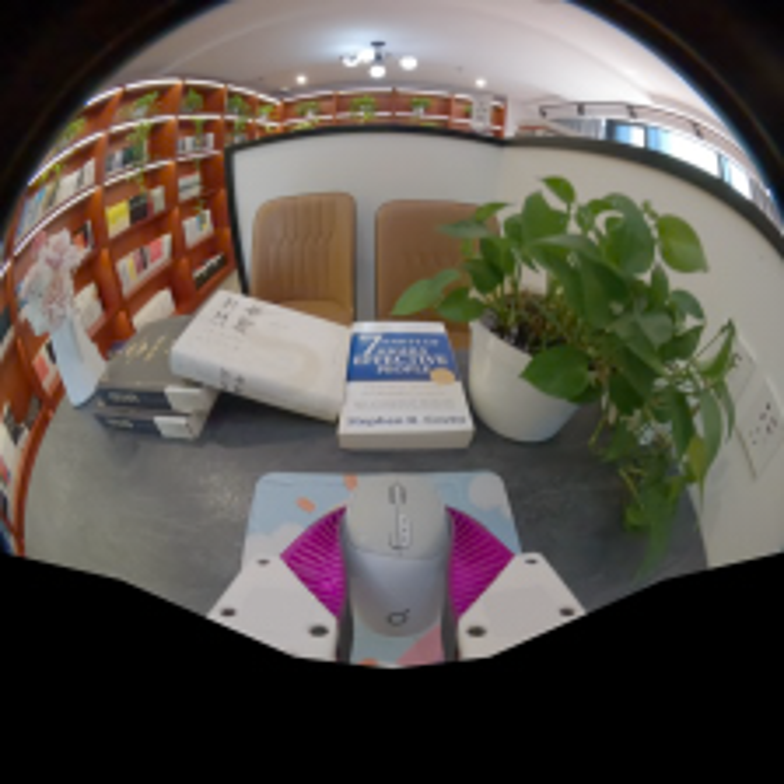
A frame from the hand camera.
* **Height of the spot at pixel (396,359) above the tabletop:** 0.030 m
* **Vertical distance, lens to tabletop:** 0.272 m
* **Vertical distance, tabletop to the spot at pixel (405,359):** 0.029 m
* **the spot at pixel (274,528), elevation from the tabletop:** 0.000 m
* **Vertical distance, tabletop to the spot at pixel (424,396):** 0.030 m
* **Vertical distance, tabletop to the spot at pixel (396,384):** 0.029 m
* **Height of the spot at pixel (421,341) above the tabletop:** 0.030 m
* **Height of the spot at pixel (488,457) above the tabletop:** 0.000 m
